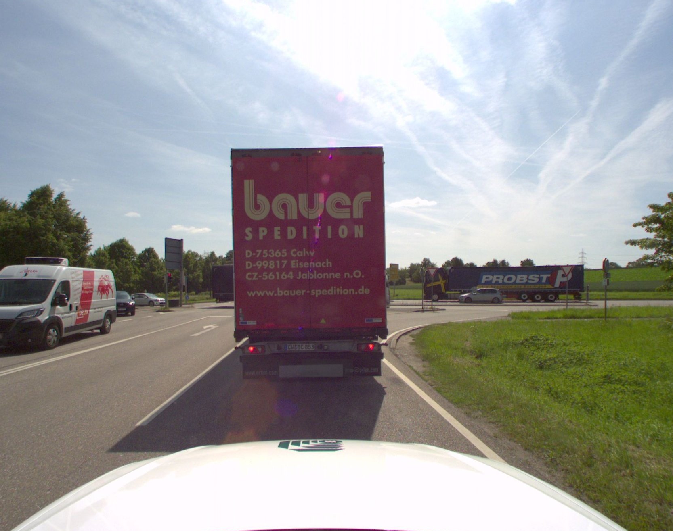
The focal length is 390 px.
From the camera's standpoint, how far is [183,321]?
66.3ft

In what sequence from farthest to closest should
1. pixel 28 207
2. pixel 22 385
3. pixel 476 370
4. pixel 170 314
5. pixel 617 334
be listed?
pixel 28 207 → pixel 170 314 → pixel 617 334 → pixel 476 370 → pixel 22 385

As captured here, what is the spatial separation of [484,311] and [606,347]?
18.5 m

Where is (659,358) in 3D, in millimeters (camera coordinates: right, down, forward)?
(6506, 1894, 8423)

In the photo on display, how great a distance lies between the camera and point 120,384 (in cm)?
619

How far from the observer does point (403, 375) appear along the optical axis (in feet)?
22.8

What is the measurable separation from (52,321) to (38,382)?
485cm

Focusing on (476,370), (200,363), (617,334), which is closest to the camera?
(476,370)

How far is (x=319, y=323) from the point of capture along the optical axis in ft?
21.4

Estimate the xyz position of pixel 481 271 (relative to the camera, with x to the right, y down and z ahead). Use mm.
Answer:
(16276, 773, 46165)

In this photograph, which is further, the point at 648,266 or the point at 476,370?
the point at 648,266

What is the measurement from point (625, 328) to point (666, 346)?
5.25 m

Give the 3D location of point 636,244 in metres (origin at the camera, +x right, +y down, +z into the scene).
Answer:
(9.38, -0.59, 13.27)

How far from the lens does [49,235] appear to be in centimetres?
2707

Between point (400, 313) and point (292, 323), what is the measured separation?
799 inches

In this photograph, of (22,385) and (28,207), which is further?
(28,207)

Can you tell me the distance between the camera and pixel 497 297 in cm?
4174

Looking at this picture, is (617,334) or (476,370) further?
(617,334)

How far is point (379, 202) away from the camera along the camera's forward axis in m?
6.73

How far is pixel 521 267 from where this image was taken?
148 feet

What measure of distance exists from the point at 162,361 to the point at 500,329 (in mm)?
12202

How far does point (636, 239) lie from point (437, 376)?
10221 millimetres

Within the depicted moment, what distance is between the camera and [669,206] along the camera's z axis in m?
12.2
